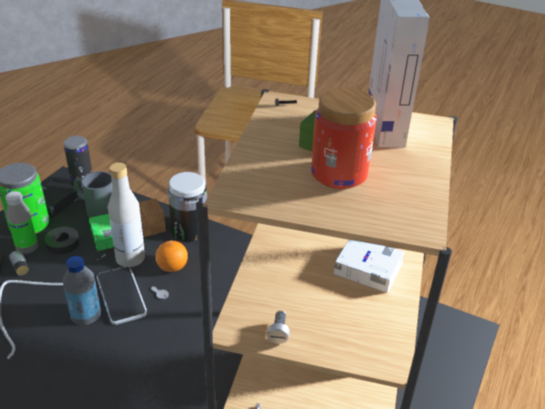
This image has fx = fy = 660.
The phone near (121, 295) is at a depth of 4.2ft.
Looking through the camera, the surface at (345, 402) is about 3.6ft away.
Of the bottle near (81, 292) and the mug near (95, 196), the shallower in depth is the bottle.
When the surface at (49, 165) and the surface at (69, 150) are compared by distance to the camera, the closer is the surface at (69, 150).
